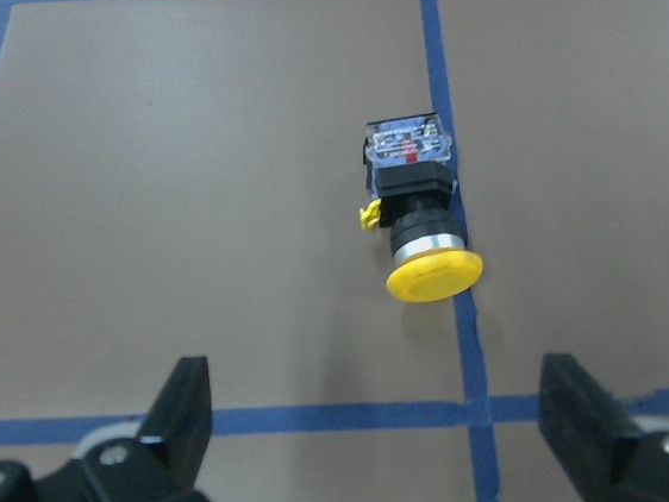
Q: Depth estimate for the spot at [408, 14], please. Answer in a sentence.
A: The spot at [408, 14] sits about 30.2 cm away.
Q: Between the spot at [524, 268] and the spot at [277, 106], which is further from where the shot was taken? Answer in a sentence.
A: The spot at [277, 106] sits farther back.
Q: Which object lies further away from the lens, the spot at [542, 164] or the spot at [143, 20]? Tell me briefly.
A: The spot at [143, 20], I'd say.
